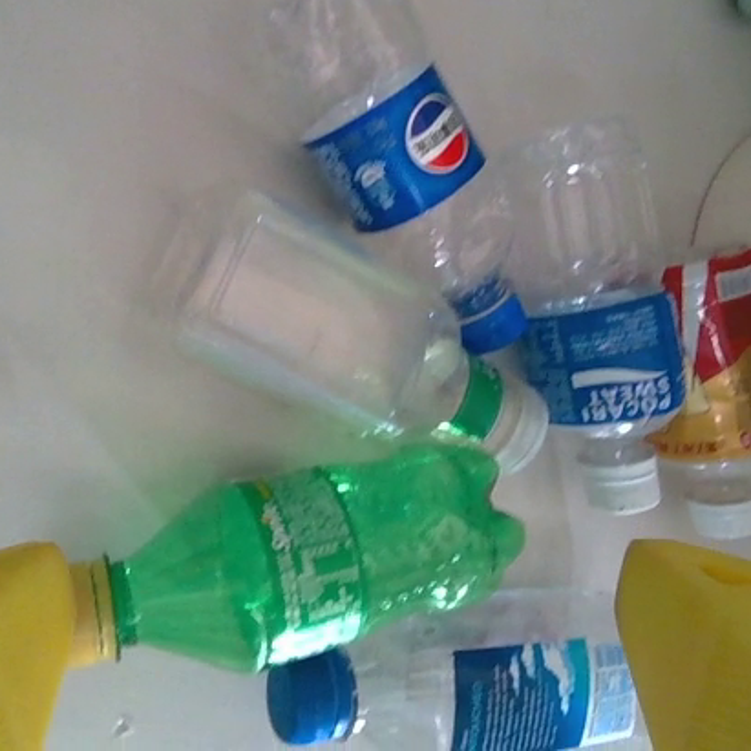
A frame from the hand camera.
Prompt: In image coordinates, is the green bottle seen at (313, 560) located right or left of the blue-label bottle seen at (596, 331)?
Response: Left

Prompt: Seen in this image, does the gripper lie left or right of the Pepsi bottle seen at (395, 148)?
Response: Left

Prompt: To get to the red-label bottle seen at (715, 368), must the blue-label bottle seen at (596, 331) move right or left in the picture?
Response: Right

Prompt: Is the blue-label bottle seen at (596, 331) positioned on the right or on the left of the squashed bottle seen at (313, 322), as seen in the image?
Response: Right

